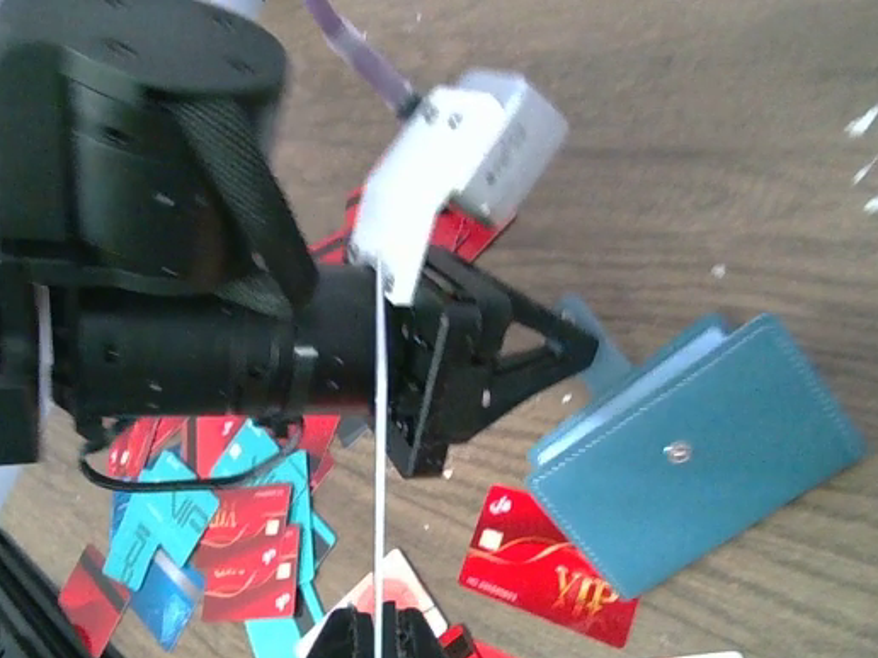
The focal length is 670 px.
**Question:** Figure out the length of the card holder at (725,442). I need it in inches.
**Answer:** That's around 4.1 inches.

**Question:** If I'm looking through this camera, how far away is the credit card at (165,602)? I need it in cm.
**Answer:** About 45.9 centimeters.

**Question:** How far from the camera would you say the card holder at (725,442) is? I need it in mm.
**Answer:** 243 millimeters or so.

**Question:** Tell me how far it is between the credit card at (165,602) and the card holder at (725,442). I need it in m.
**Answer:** approx 0.367 meters

